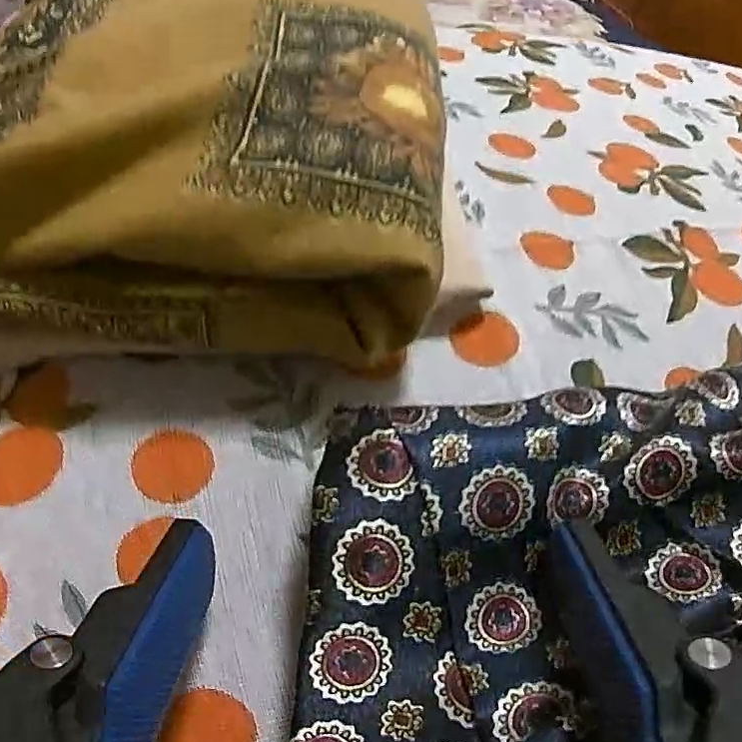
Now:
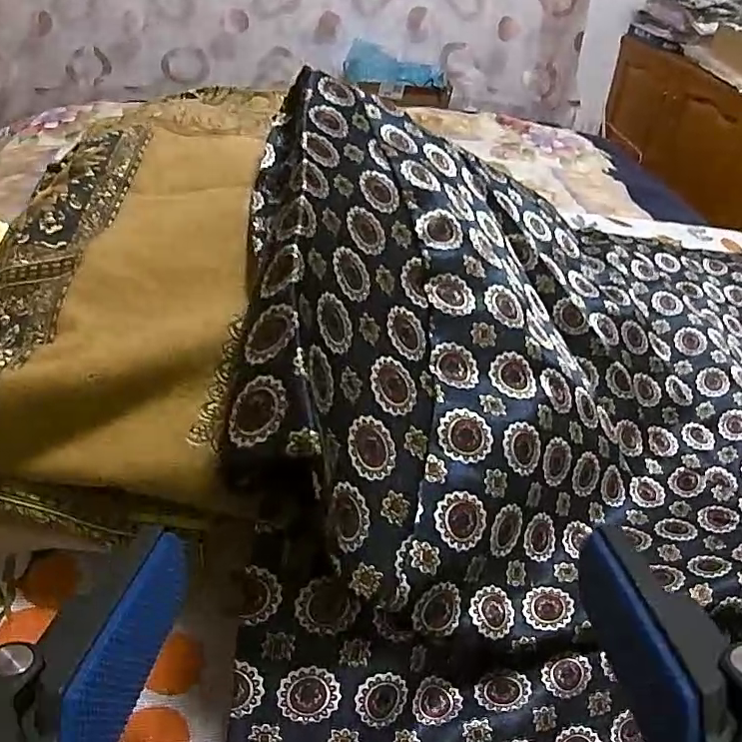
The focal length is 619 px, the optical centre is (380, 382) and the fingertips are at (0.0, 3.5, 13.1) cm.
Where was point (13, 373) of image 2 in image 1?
out of view
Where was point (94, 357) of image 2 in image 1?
[78, 121]
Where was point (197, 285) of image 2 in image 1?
[187, 55]
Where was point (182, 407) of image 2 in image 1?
[175, 162]
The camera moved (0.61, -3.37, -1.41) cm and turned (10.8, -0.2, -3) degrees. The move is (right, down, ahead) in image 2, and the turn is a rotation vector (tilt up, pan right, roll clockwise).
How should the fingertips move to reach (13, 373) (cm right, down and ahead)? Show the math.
In image 1: out of view, so can't triangulate
Depth by eye ≈ 13.8 cm
Right of the camera ≈ -9.4 cm
Down from the camera ≈ -0.2 cm
Offset = (right, down, depth) − fingertips = (-9.4, -0.2, 13.8) − (0.0, 3.5, 13.1) = (-9.4, -3.7, 0.7) cm
Between the fingers? no
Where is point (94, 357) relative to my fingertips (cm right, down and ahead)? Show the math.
In image 1: (78, 121)
Lens distortion: too large to triangulate
Depth by eye ≈ 15.0 cm
Right of the camera ≈ -7.5 cm
Down from the camera ≈ -0.7 cm
Offset = (right, down, depth) − fingertips = (-7.5, -0.7, 15.0) − (0.0, 3.5, 13.1) = (-7.5, -4.2, 1.9) cm
Between the fingers? no
